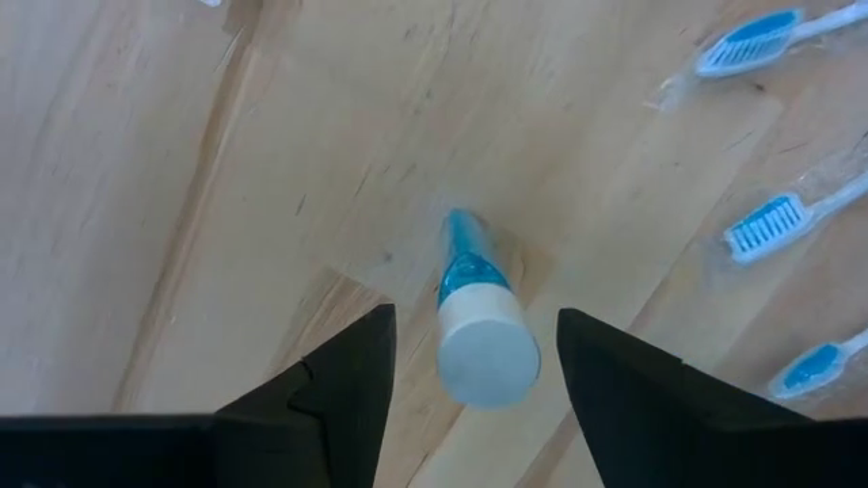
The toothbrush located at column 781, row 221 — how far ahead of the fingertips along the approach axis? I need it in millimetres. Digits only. 58
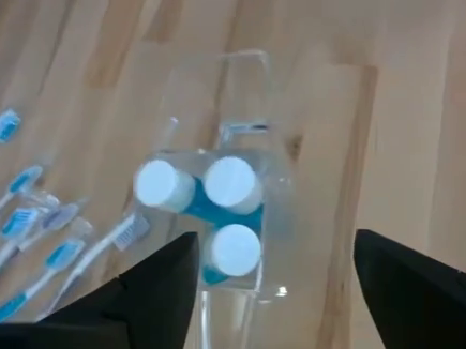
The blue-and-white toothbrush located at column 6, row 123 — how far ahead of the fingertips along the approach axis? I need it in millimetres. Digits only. 237
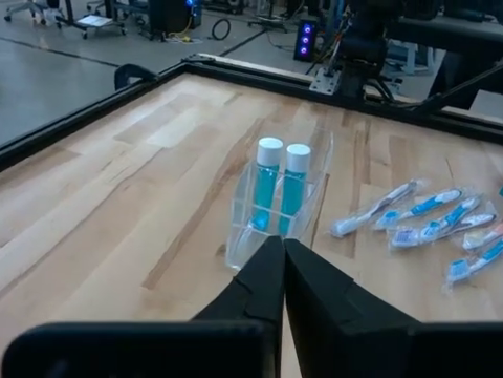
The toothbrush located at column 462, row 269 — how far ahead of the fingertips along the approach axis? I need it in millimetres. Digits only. 184
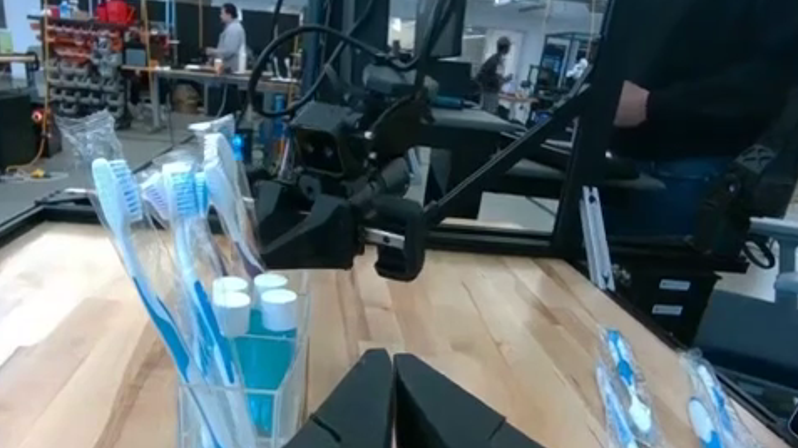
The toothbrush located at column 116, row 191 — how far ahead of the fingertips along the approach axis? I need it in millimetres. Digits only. 139
